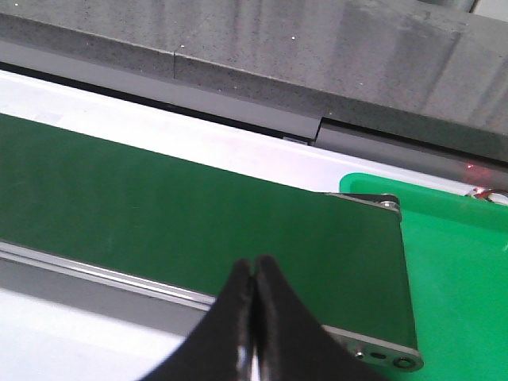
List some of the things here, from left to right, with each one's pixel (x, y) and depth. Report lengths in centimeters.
dark green board: [107, 204], 34.5 cm
dark green board: [456, 246], 47.1 cm

